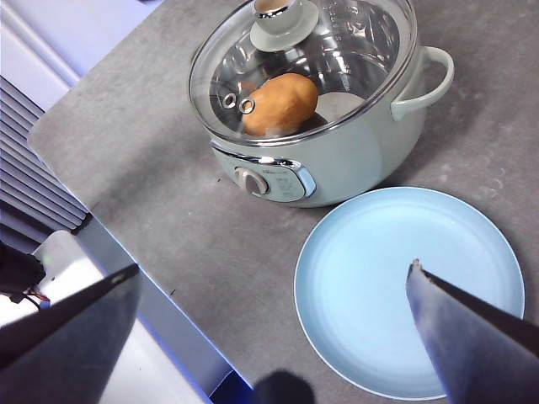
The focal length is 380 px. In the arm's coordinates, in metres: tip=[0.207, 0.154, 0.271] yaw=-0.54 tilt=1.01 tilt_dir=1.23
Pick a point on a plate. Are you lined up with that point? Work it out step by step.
Plate: at (356, 320)
Where the gripper would land if lowered straight down: (356, 388)
Gap right in the picture ≈ 0.007 m
Gap up in the picture ≈ 0.061 m
Picture right, in the arm's axes = (cos(yaw), sin(yaw)) = (cos(-0.54), sin(-0.54)) = (0.858, -0.514)
Picture up, in the arm's axes = (-sin(yaw), cos(yaw)) = (0.514, 0.858)
Move = gap right × picture right + gap up × picture up = 0.007 × (0.858, -0.514) + 0.061 × (0.514, 0.858) = (0.037, 0.049) m
Target = tip + move = (0.207, 0.154) + (0.037, 0.049) = (0.244, 0.203) m
Length of the move = √(0.037² + 0.049²) = 0.061 m
Lined up (within 0.02 m)? 0.061 ≥ 0.02, so no
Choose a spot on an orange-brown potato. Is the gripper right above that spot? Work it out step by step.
Orange-brown potato: at (287, 98)
Where the gripper would land if lowered straight down: (356, 388)
Gap right in the picture ≈ -0.031 m
Gap up in the picture ≈ 0.268 m
Picture right, in the arm's axes = (cos(yaw), sin(yaw)) = (cos(-0.54), sin(-0.54)) = (0.858, -0.514)
Picture up, in the arm's axes = (-sin(yaw), cos(yaw)) = (0.514, 0.858)
Move = gap right × picture right + gap up × picture up = -0.031 × (0.858, -0.514) + 0.268 × (0.514, 0.858) = (0.111, 0.246) m
Target = tip + move = (0.207, 0.154) + (0.111, 0.246) = (0.318, 0.400) m
Length of the move = √(0.111² + 0.246²) = 0.270 m
Lined up (within 0.02 m)? 0.270 ≥ 0.02, so no
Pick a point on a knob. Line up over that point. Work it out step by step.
Knob: at (251, 181)
Where the gripper would land if lowered straight down: (356, 388)
Gap right in the picture ≈ -0.077 m
Gap up in the picture ≈ 0.183 m
Picture right, in the arm's axes = (cos(yaw), sin(yaw)) = (cos(-0.54), sin(-0.54)) = (0.858, -0.514)
Picture up, in the arm's axes = (-sin(yaw), cos(yaw)) = (0.514, 0.858)
Move = gap right × picture right + gap up × picture up = -0.077 × (0.858, -0.514) + 0.183 × (0.514, 0.858) = (0.028, 0.197) m
Target = tip + move = (0.207, 0.154) + (0.028, 0.197) = (0.235, 0.351) m
Length of the move = √(0.028² + 0.197²) = 0.199 m
Lined up before moving (within 0.02 m)? 0.199 ≥ 0.02, so no
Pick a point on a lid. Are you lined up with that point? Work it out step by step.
Lid: at (350, 46)
Where the gripper would land if lowered straight down: (356, 388)
Gap right in the picture ≈ 0.043 m
Gap up in the picture ≈ 0.353 m
Picture right, in the arm's axes = (cos(yaw), sin(yaw)) = (cos(-0.54), sin(-0.54)) = (0.858, -0.514)
Picture up, in the arm's axes = (-sin(yaw), cos(yaw)) = (0.514, 0.858)
Move = gap right × picture right + gap up × picture up = 0.043 × (0.858, -0.514) + 0.353 × (0.514, 0.858) = (0.218, 0.281) m
Target = tip + move = (0.207, 0.154) + (0.218, 0.281) = (0.425, 0.435) m
Length of the move = √(0.218² + 0.281²) = 0.356 m
Lined up (within 0.02 m)? 0.356 ≥ 0.02, so no
